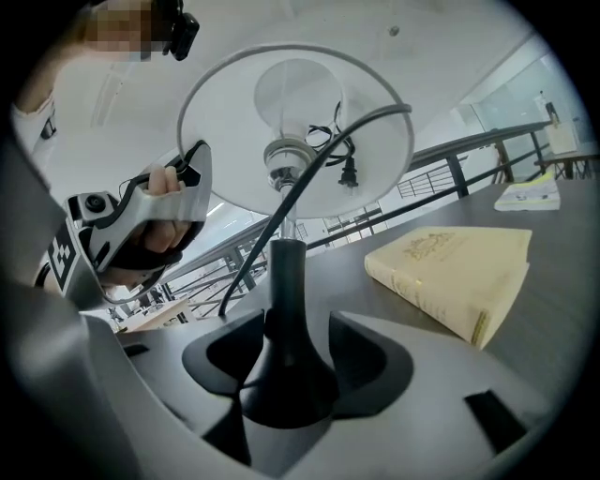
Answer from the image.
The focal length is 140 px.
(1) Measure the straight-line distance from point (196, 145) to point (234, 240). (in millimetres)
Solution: 867 millimetres
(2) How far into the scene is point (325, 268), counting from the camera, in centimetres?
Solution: 44.8 centimetres
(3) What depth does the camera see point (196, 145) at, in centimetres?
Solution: 9.1 centimetres
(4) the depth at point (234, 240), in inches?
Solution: 34.7 inches
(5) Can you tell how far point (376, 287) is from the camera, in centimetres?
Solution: 23.4 centimetres
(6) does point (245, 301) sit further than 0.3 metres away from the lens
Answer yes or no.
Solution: yes
